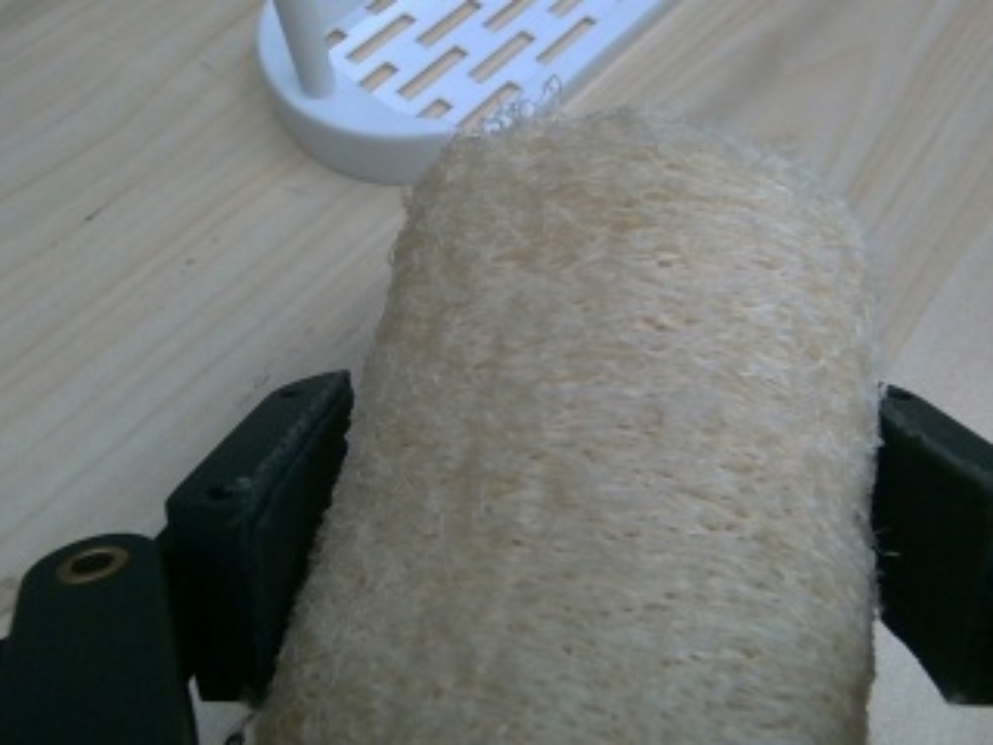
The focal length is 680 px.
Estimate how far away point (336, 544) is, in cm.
6.7
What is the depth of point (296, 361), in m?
0.138
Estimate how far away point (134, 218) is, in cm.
15.0
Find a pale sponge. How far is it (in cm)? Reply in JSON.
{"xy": [591, 582], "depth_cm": 5.5}
